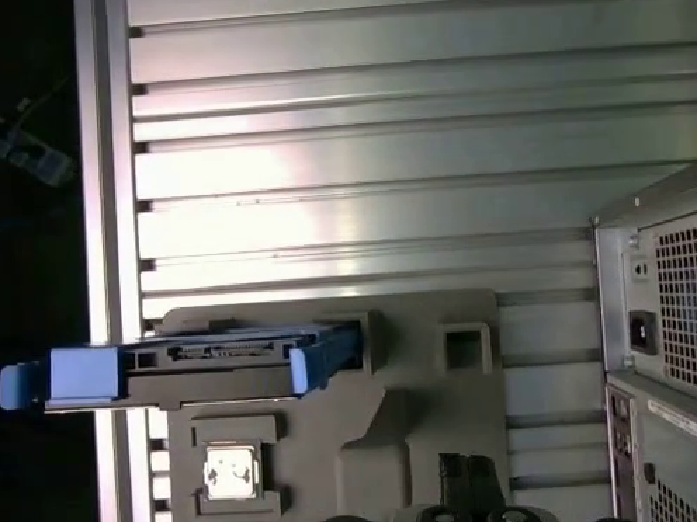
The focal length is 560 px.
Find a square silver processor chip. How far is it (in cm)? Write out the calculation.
Location: (232, 466)
Edges: (204, 472), (259, 472)
Apparent size = 259 - 204 = 55 px
Real size ≈ 3.4 cm
Depth = focal length · real size / apparent size = 560 · 3.4 / 55 = 34.6 cm
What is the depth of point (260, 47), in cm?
37.3
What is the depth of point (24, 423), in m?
1.19
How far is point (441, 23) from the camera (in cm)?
37.1
